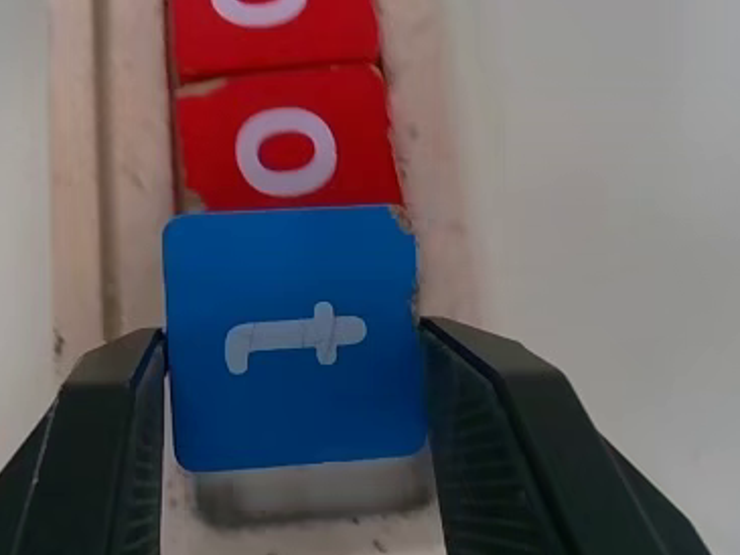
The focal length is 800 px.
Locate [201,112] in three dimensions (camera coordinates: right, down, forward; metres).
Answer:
(-0.024, -0.023, 0.110)

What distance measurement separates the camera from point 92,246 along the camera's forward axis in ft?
0.362

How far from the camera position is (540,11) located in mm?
138

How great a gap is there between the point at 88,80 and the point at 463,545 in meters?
0.083

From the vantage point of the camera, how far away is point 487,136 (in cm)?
13.2

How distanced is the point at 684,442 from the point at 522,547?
0.217ft

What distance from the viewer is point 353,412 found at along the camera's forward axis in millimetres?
96

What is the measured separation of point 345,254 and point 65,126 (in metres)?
0.049

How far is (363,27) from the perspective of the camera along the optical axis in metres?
0.115

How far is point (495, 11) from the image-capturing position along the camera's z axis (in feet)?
0.450

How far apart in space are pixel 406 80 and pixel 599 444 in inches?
2.77

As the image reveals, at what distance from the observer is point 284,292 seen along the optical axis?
0.315 ft

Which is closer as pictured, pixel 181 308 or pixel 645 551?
pixel 645 551

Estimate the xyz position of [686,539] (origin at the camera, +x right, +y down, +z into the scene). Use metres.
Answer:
(0.024, 0.020, 0.066)

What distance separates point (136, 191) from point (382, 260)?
40 millimetres

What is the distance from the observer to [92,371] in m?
0.077

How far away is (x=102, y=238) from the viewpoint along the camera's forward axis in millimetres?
111

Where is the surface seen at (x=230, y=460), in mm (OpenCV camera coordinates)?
(-17, 22, 95)

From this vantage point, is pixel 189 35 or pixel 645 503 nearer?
pixel 645 503

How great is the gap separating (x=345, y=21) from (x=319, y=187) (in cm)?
2.5

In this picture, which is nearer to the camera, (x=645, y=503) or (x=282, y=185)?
(x=645, y=503)
